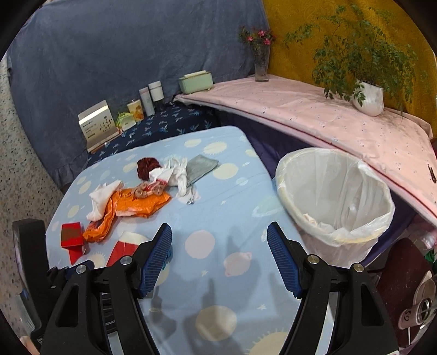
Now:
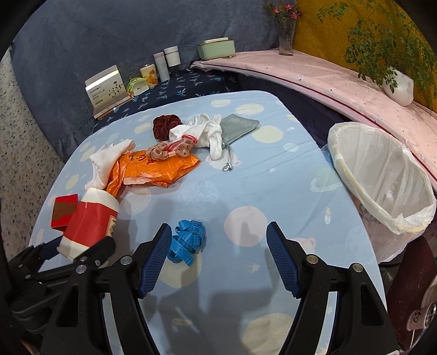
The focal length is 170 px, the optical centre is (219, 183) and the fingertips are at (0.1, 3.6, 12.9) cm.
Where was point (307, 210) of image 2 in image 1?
[247, 232]
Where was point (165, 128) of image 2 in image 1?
[146, 169]
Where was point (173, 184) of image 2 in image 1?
[152, 215]
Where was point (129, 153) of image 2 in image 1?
[119, 191]
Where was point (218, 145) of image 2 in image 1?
[184, 185]
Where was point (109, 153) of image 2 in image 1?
[104, 192]
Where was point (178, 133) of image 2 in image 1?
[155, 175]
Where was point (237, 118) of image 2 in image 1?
[202, 159]
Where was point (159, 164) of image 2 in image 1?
[141, 201]
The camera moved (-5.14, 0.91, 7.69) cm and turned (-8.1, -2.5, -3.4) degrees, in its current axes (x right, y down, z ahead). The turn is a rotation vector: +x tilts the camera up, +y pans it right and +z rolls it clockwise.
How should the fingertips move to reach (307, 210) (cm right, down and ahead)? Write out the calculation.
Same point in image 1: (247, 232)
Lens distortion: too large to triangulate
Depth by eye ≈ 17.3 cm
Right of the camera ≈ 10.0 cm
Down from the camera ≈ 3.1 cm
From the fingertips = (right, down, depth) - fingertips = (10.0, 3.1, 17.3) - (0.1, 3.6, 12.9) = (9.9, -0.5, 4.4) cm
Between the fingers? no
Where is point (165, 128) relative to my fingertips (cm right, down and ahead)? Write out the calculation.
Same point in image 1: (146, 169)
Lens distortion: too large to triangulate
Depth by eye ≈ 29.0 cm
Right of the camera ≈ -10.1 cm
Down from the camera ≈ -10.3 cm
From the fingertips = (right, down, depth) - fingertips = (-10.1, -10.3, 29.0) - (0.1, 3.6, 12.9) = (-10.2, -13.9, 16.1) cm
Between the fingers? no
